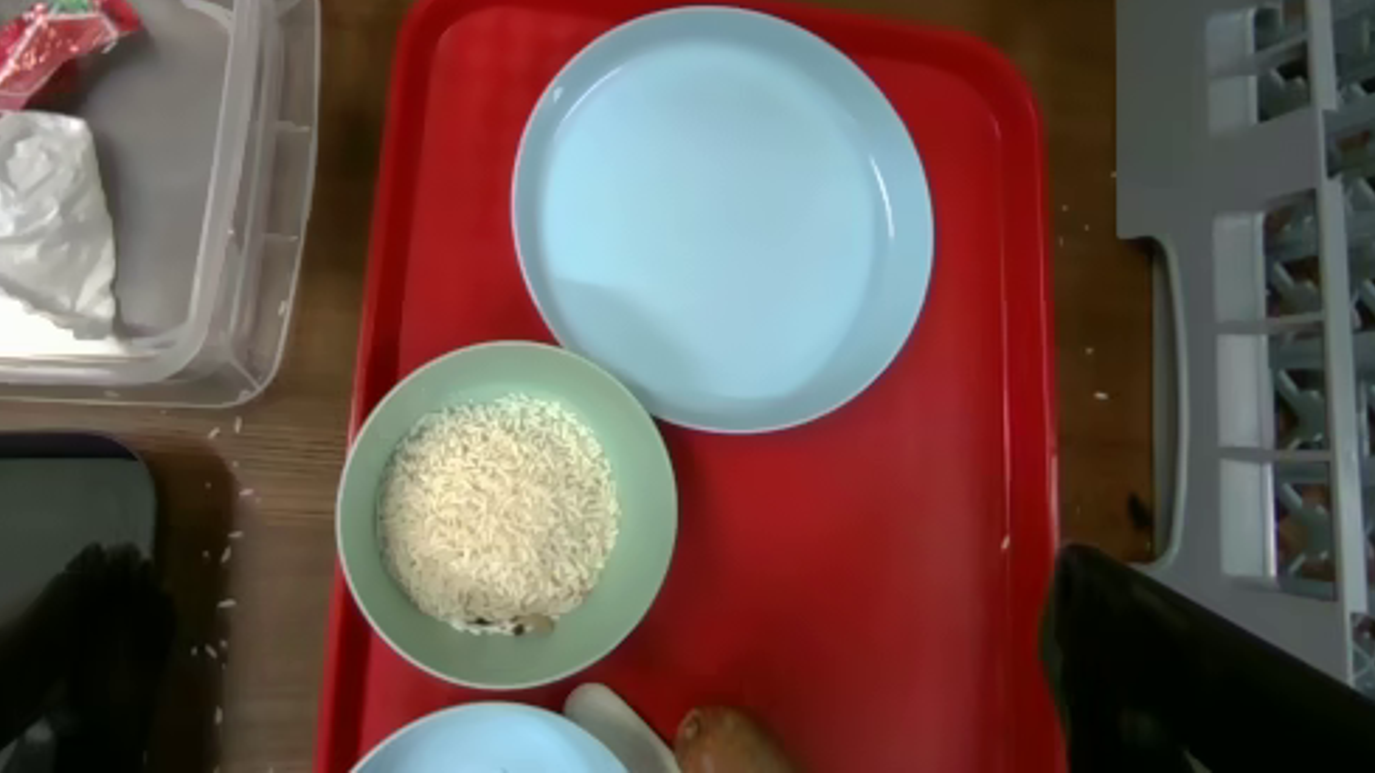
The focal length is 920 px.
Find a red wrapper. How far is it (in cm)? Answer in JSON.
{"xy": [15, 71], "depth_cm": 34.4}
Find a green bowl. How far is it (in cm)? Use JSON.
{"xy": [513, 366], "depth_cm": 34.5}
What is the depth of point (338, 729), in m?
0.332
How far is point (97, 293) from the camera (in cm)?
34.0
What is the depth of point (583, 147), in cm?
39.5
